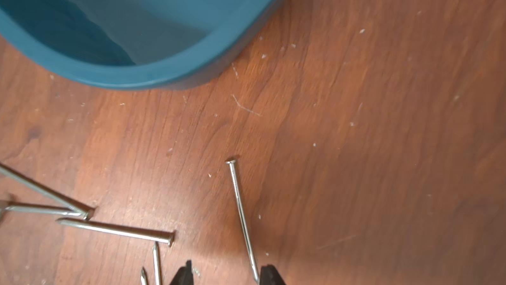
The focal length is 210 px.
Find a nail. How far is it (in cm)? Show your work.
Location: (231, 162)
Edge pixels: (230, 159), (258, 278)
Size in pixels = sqrt((258 - 230)^2 + (278 - 159)^2) = 122 px
True size: about 7.1 cm
Depth = focal length * true size / size in pixels = 210 * 7.1 / 122 = 12.2 cm
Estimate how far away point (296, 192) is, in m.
0.13
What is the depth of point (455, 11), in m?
0.12
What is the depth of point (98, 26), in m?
0.12
